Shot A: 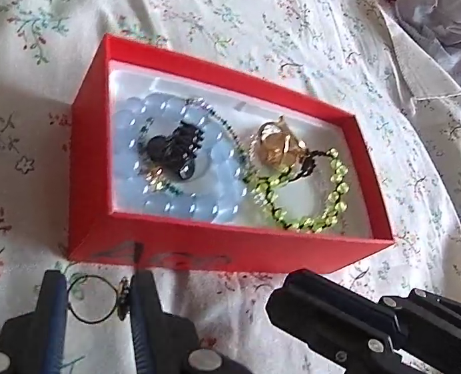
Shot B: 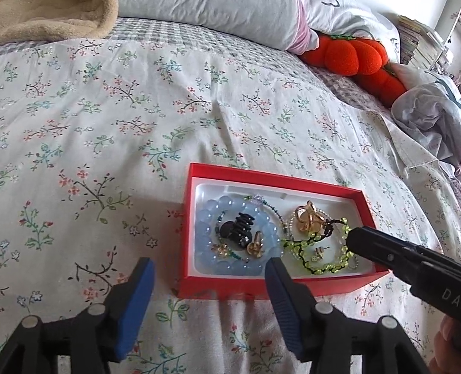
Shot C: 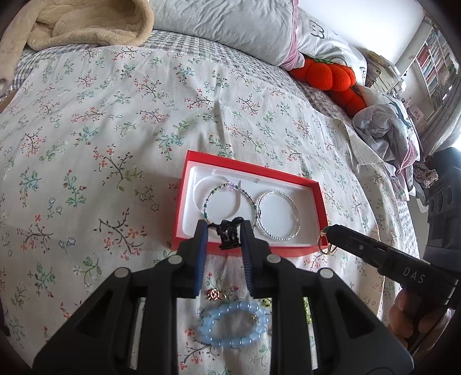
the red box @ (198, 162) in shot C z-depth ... 19 centimeters
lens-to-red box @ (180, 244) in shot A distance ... 17 centimeters
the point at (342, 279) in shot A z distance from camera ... 28 centimeters
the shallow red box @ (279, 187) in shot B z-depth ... 21 centimeters
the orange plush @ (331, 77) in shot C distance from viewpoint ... 57 centimeters
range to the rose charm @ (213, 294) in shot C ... 17 centimeters
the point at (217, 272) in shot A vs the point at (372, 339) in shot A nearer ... the point at (372, 339) in shot A
